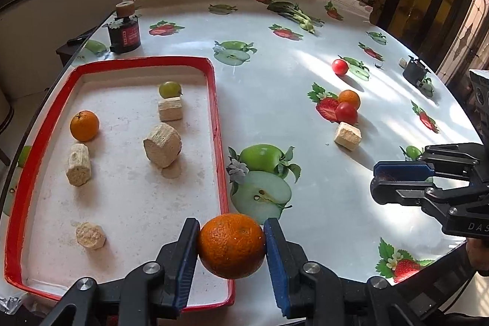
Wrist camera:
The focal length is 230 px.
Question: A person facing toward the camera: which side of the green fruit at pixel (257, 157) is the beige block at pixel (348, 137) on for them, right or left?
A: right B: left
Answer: B: left

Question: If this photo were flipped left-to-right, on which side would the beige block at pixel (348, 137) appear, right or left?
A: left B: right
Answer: A: left

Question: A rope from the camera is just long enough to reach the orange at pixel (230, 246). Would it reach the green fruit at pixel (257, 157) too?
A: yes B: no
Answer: B: no

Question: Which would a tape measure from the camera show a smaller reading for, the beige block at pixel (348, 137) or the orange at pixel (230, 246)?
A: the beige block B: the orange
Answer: B: the orange

